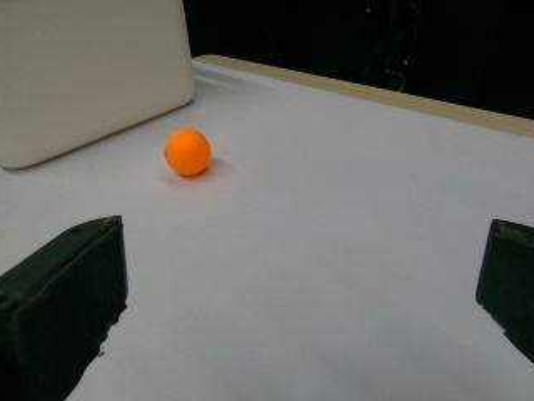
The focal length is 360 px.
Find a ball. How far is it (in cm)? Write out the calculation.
Pixel: (187, 152)
Endpoints: (188, 129), (188, 176)
Apparent size = 176 - 129 = 47 px
Actual size: about 4.0 cm
Distance = focal length * actual size / apparent size = 360 * 4.0 / 47 = 30.6 cm
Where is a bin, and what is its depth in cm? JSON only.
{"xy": [54, 76], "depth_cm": 34.0}
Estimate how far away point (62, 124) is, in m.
0.36
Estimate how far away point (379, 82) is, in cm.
154.0
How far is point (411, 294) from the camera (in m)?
0.20
